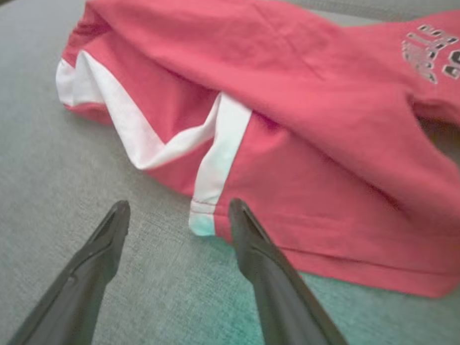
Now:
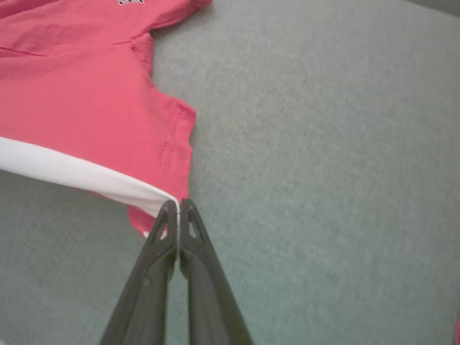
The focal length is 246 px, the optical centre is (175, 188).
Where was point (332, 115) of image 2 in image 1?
out of view
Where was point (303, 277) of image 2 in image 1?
out of view
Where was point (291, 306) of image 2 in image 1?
out of view
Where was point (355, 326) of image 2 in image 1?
out of view
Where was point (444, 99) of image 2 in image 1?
out of view
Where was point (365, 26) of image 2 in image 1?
out of view
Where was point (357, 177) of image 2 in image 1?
out of view
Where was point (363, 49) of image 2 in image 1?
out of view
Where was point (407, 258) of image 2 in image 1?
out of view
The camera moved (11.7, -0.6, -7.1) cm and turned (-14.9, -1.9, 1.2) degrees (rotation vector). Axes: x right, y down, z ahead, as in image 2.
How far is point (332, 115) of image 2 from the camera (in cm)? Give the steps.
Same point in image 1: out of view, so can't triangulate
Estimated depth ≈ 19.4 cm
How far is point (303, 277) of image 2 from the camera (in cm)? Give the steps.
Same point in image 1: out of view, so can't triangulate
Estimated depth ≈ 16.3 cm
